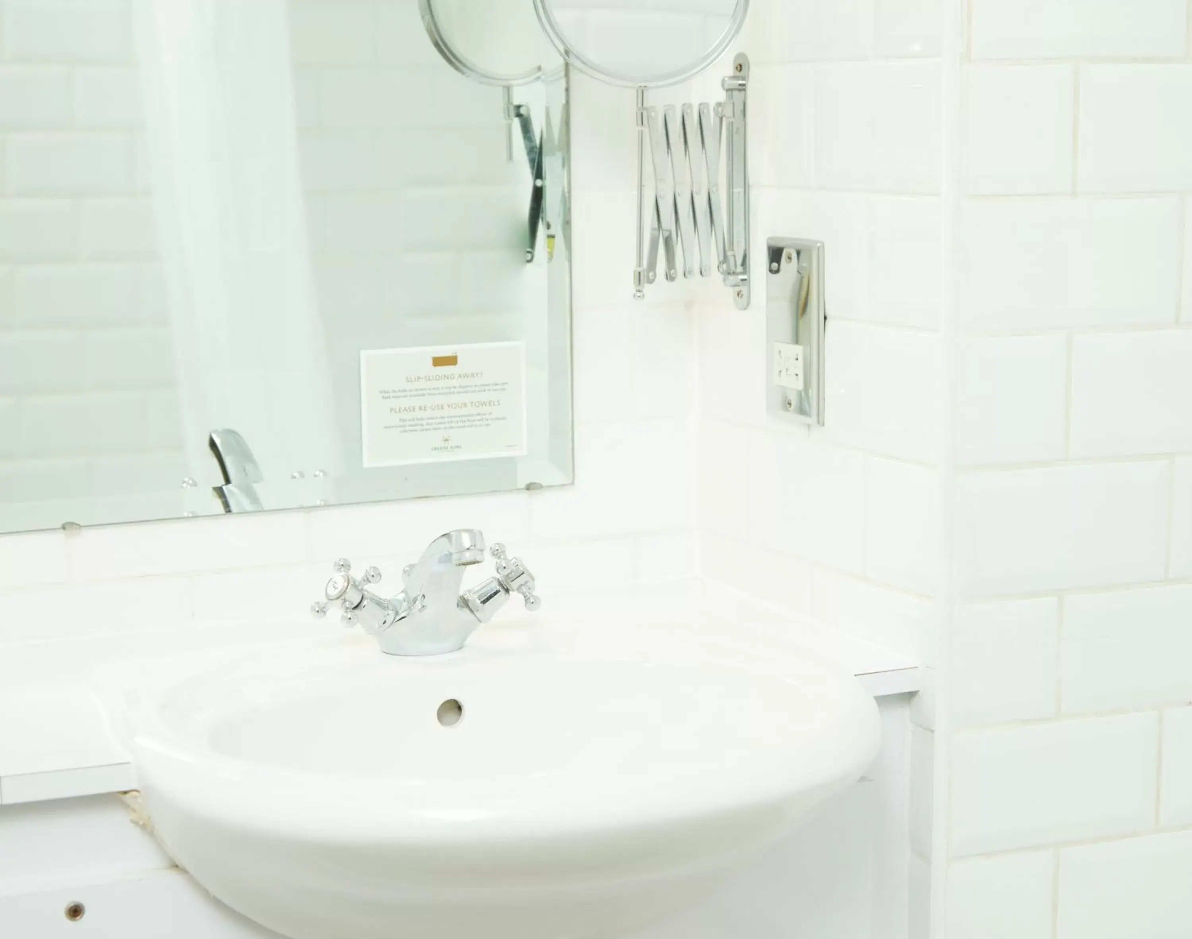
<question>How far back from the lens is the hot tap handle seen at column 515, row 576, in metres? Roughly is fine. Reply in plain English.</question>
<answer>That's 1.9 metres.</answer>
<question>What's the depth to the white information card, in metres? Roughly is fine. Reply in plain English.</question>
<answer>Close to 2.1 metres.</answer>
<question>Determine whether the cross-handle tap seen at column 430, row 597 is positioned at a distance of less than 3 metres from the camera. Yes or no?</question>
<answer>Yes.</answer>
